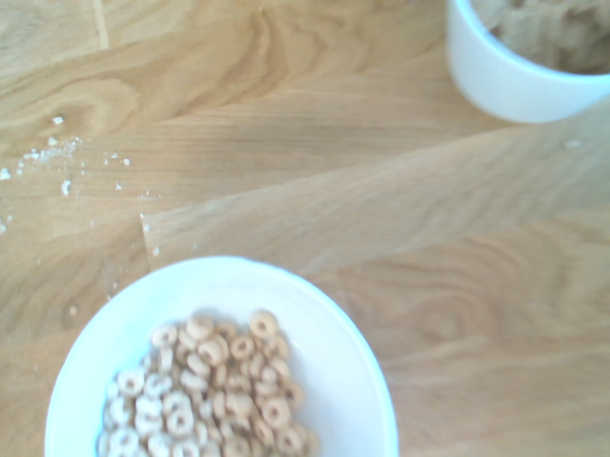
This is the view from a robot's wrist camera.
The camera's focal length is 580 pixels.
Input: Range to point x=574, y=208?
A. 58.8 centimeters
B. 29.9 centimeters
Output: B.
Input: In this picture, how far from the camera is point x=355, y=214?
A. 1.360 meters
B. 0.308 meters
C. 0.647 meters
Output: B.
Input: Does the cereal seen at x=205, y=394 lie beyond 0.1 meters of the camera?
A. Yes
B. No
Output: A.
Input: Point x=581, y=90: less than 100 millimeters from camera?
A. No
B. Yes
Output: A.
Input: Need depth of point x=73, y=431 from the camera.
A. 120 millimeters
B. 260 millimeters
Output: B.
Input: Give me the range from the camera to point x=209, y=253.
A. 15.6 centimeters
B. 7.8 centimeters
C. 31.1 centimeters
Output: C.
